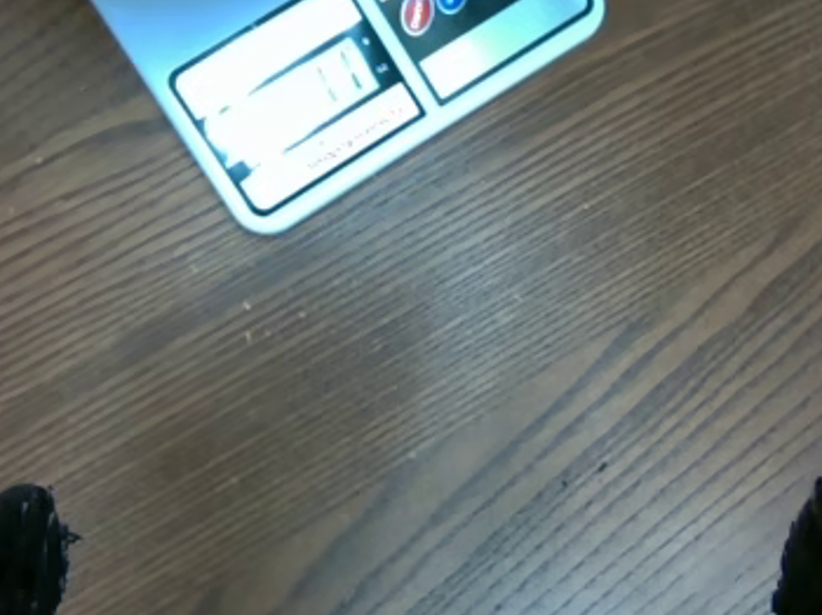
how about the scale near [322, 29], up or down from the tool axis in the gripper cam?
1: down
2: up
2
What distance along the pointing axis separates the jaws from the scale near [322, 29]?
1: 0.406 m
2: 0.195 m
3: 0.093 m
2
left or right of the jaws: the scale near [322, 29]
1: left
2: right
1
